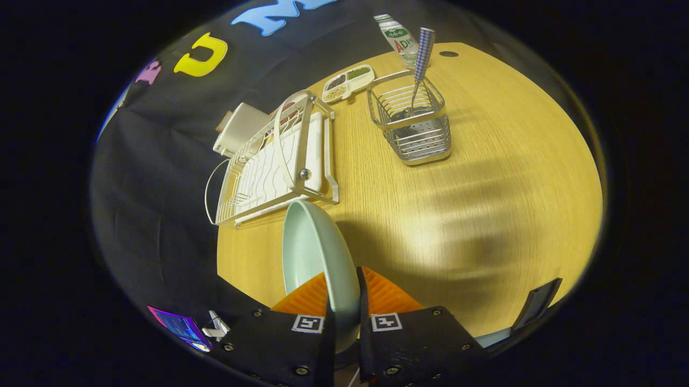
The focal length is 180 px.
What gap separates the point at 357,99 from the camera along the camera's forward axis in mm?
333

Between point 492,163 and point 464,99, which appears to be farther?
point 464,99

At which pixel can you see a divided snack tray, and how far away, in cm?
(348, 83), 35.2 cm

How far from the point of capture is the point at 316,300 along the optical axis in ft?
0.29

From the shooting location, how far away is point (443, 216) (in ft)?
0.62

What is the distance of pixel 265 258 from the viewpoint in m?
0.35

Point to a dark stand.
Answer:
(538, 300)

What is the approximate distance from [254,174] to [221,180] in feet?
2.23

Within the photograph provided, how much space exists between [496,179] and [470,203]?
5.2 cm

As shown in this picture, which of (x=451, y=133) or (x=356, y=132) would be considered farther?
(x=356, y=132)

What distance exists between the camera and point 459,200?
7.17 inches

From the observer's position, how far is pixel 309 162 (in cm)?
31.2

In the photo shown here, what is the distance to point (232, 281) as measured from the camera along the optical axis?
45.7 centimetres

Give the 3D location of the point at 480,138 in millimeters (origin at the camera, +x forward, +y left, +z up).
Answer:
(177, -181, 97)

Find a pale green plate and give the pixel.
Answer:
[314,252]

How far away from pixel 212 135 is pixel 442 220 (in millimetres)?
1116

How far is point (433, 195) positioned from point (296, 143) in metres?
0.33

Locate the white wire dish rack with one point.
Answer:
(274, 161)

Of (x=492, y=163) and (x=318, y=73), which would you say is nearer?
(x=492, y=163)

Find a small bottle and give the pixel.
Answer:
(398, 37)

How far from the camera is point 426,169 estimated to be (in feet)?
0.71

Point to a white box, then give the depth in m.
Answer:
(237,128), 0.442 m

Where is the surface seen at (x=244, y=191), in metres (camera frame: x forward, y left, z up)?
(0.489, 0.334, 0.032)
